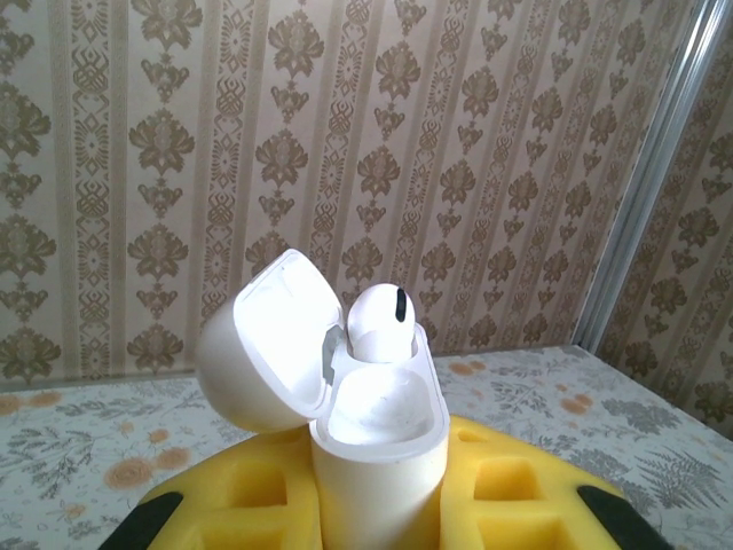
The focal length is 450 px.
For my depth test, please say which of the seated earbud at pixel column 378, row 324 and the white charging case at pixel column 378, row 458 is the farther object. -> seated earbud
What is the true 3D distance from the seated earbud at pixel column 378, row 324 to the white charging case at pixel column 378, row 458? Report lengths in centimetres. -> 3.3
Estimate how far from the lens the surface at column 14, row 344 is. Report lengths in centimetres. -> 52.6
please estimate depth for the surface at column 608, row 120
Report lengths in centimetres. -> 79.3
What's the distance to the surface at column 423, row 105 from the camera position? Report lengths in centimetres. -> 63.4
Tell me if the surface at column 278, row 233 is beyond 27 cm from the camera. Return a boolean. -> True
